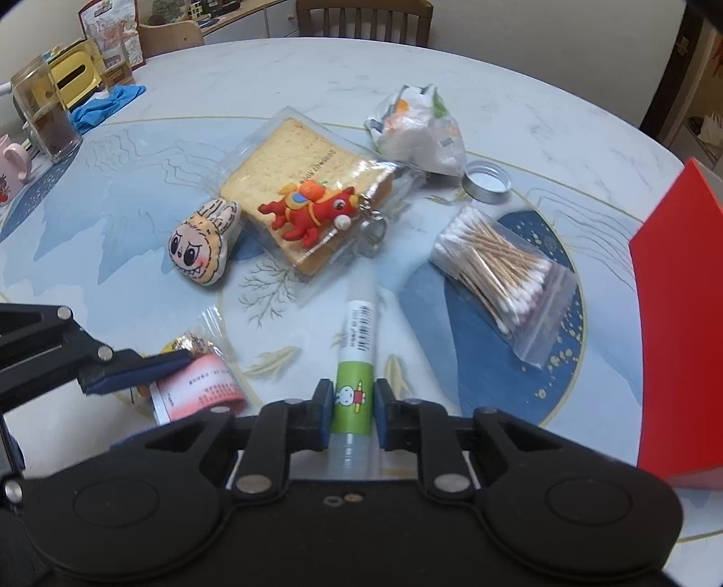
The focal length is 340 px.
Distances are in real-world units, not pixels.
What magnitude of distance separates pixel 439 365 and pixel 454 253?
0.07m

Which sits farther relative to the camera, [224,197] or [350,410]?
[224,197]

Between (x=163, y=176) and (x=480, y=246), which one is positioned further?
(x=163, y=176)

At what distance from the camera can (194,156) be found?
275mm

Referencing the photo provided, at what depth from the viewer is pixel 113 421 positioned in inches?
6.28

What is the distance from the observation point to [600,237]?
224 mm

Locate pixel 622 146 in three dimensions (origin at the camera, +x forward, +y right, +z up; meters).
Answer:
(0.306, 0.362, 0.221)

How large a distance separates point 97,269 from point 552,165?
42.2cm

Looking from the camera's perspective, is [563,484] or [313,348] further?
[313,348]

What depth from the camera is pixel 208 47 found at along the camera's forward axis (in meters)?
0.48

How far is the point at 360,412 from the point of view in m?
0.13

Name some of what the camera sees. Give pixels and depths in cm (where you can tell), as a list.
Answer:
- red horse keychain [312,209]: 17.4 cm
- wooden chair [361,17]
- counter [519,121]: 30.5 cm
- toast slice [298,180]: 19.4 cm
- red box [678,325]
- green glue stick [355,361]: 14.4 cm

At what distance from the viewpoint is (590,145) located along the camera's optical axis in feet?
0.97

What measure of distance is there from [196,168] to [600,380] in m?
0.36

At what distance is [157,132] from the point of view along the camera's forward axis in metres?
0.31

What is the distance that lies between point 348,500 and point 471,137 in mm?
324

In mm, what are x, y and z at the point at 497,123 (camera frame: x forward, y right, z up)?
(298, 152, 199)

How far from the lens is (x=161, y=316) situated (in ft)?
0.64
